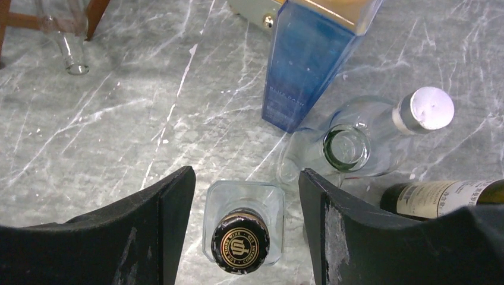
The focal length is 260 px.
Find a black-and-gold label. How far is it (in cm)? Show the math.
Pixel: (240, 241)
Edges: (239, 227), (239, 268)
Span in pixels = 268 - 227 = 41 px
Real span ≈ 1.9 cm
Depth = focal length * real span / span in pixels = 260 * 1.9 / 41 = 12.0 cm
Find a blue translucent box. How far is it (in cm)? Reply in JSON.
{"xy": [321, 27], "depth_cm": 16.2}
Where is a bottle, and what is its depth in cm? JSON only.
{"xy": [422, 201], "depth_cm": 30.1}
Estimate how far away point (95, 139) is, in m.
0.409
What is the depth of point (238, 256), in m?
0.120
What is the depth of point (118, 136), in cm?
41.1
